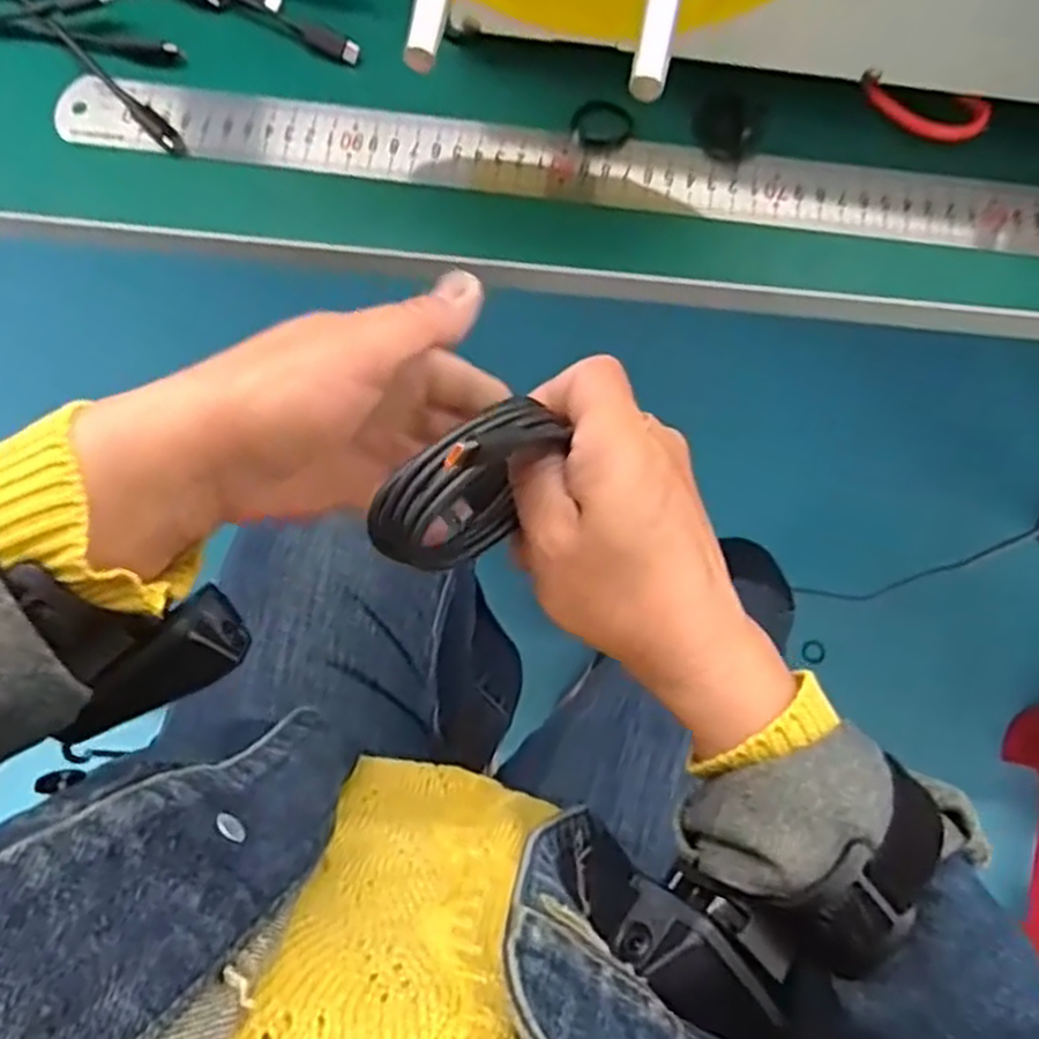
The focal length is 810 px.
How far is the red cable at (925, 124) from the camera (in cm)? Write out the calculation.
Edge pixels: (861, 88), (990, 121)
Real size ~ 6.2 cm
Apparent size = sqrt((990 - 861)**2 + (121 - 88)**2) = 133 px
Depth = focal length * real size / apparent size = 810 * 6.2 / 133 = 37.8 cm
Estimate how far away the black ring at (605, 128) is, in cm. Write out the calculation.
Edge pixels: (569, 125), (634, 125)
Real size ~ 3.1 cm
Apparent size = 634 - 569 = 65 px
Depth = focal length * real size / apparent size = 810 * 3.1 / 65 = 38.6 cm
